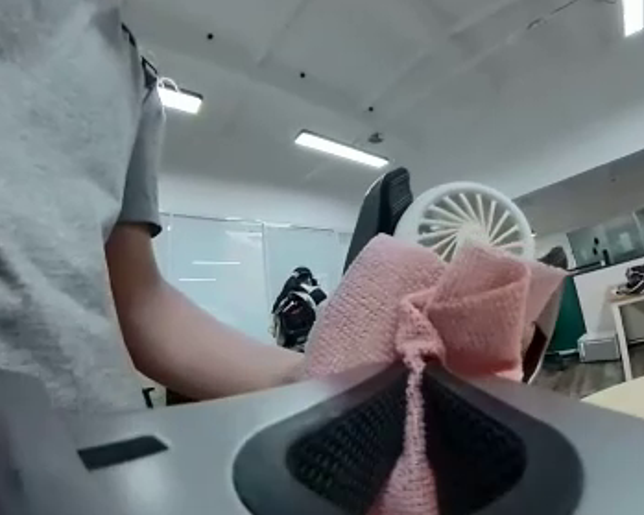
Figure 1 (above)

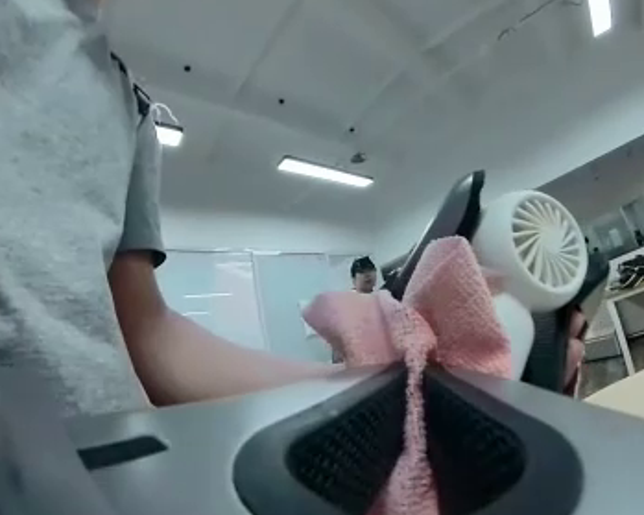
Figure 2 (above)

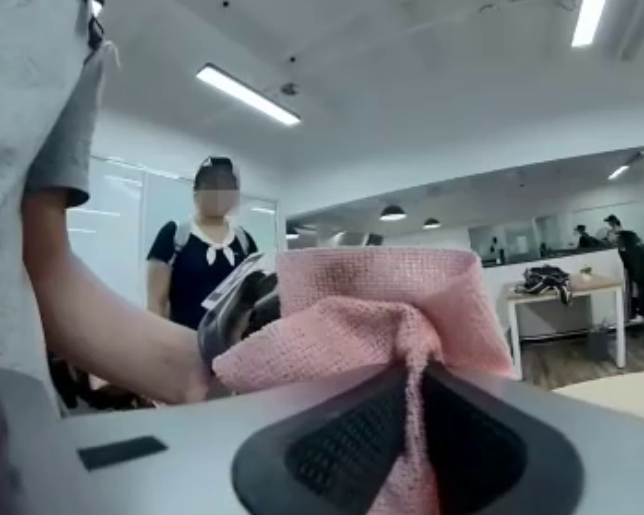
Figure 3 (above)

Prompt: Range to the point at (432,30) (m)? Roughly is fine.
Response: Around 2.3 m.

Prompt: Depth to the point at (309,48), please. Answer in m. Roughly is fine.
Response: Around 2.9 m.

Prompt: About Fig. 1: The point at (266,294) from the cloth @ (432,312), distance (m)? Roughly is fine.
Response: Around 3.6 m.

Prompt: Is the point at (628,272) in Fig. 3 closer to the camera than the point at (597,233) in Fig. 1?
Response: Yes.

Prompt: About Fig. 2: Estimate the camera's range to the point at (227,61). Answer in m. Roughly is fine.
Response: Around 2.6 m.

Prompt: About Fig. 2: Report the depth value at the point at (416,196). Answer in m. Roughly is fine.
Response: Around 4.1 m.

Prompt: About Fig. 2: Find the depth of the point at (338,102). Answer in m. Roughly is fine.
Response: Around 3.2 m.

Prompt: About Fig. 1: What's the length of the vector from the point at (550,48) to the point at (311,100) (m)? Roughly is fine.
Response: Around 3.1 m.

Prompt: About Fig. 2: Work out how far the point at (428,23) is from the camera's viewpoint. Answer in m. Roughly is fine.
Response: Around 2.2 m.

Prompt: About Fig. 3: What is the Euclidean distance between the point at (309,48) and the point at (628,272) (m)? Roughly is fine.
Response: Around 4.3 m.

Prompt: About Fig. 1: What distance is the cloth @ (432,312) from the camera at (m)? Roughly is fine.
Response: Around 0.1 m.

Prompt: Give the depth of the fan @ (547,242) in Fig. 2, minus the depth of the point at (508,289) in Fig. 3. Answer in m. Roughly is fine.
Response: -2.5 m.

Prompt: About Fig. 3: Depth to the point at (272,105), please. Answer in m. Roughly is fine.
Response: Around 2.7 m.

